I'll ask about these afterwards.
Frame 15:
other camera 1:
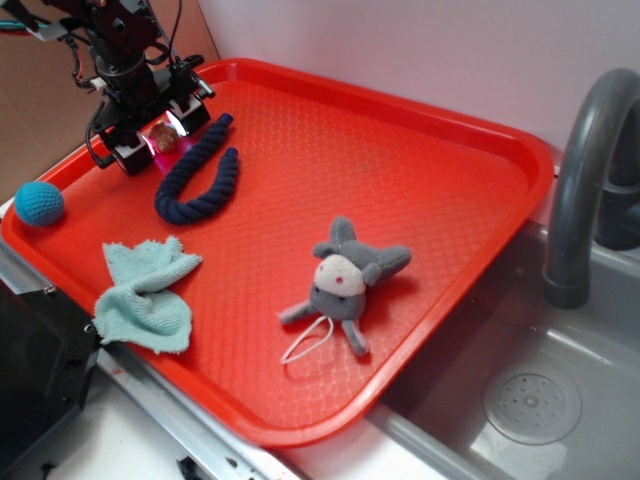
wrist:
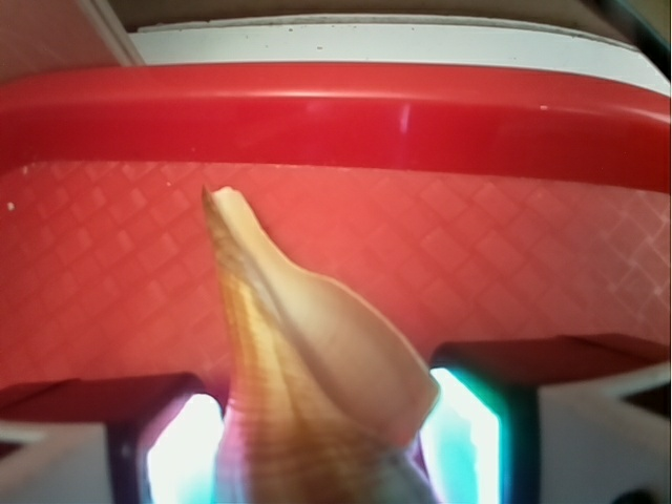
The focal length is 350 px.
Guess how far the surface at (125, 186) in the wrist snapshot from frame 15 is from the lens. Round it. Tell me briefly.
It's roughly 9 cm from the lens.
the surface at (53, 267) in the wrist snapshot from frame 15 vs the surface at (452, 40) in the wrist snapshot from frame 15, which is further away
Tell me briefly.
The surface at (452, 40) in the wrist snapshot from frame 15 lies farther out.
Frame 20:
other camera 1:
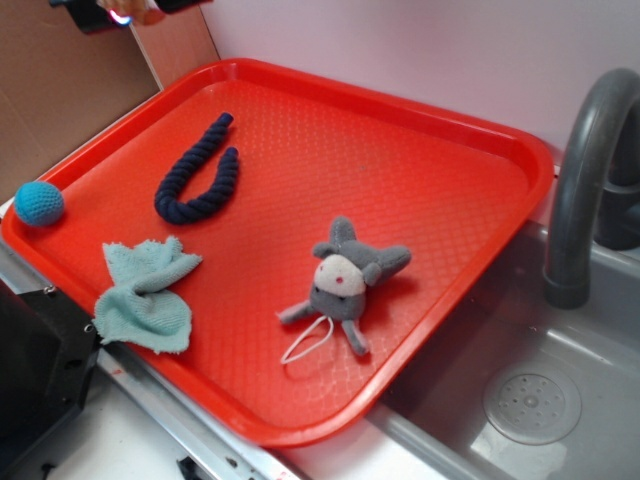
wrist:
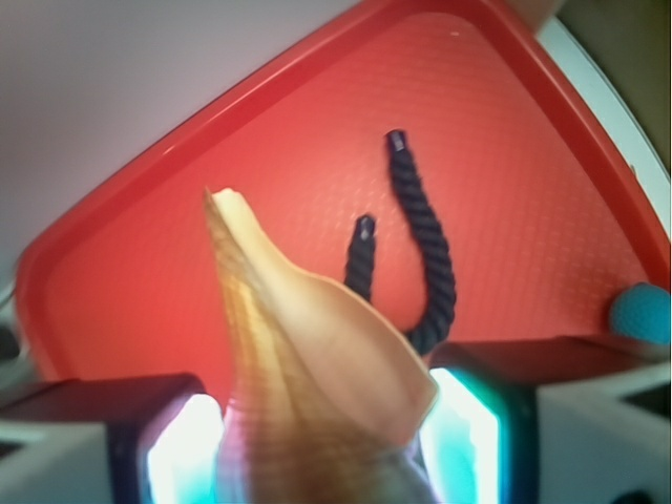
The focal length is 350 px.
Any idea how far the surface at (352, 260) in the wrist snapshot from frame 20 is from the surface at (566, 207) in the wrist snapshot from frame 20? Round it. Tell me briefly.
14 cm
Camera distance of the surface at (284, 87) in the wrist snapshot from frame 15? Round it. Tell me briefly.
About 7 cm from the camera.
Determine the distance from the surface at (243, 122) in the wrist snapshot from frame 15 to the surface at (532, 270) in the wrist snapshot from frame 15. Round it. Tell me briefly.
Just about 7 cm.
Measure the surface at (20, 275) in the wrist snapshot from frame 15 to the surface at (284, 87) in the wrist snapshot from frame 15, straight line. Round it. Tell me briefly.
Estimated: 8 cm.
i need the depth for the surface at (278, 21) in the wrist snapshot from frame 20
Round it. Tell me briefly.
About 21 cm from the camera.
